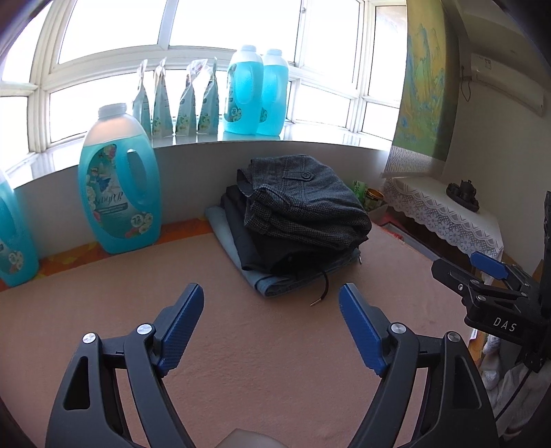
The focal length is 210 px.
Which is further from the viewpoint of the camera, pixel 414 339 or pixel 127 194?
pixel 127 194

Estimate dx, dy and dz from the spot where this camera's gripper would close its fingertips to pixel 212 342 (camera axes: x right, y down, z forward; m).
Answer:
(-0.074, 0.108, 0.102)

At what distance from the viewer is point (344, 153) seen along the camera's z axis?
675 mm

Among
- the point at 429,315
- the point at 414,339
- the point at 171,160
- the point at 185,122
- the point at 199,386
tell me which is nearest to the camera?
the point at 414,339

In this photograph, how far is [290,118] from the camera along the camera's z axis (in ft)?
4.44

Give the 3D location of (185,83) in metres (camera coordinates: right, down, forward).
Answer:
(-0.238, -0.404, 0.451)

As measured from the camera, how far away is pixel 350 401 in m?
0.17

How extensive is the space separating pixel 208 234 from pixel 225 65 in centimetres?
104.8

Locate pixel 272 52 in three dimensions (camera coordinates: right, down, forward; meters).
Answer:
(0.004, -0.519, 0.464)

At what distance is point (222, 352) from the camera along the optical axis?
0.22m

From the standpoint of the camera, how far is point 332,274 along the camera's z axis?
37.0 centimetres

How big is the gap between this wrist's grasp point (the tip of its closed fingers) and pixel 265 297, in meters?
0.19

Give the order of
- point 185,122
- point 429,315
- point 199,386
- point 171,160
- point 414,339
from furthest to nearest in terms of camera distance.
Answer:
point 185,122, point 171,160, point 429,315, point 199,386, point 414,339

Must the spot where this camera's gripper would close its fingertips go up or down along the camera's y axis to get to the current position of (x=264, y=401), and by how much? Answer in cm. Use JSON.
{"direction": "down", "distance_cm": 15.2}

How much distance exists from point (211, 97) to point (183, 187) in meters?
0.27

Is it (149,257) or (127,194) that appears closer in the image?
(127,194)

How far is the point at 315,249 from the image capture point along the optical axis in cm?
29.9

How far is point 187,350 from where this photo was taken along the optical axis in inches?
8.49

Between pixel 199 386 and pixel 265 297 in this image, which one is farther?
pixel 265 297

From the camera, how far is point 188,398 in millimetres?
163

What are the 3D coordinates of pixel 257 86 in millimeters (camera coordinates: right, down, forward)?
(-38, -385, 481)

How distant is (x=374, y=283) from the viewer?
1.170 feet

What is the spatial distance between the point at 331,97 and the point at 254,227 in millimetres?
1654

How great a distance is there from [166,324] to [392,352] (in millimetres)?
94

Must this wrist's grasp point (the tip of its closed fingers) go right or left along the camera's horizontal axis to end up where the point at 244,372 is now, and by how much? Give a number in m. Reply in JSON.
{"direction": "left", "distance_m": 0.031}

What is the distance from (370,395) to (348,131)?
1.97 meters

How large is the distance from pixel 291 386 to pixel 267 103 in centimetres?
62.5
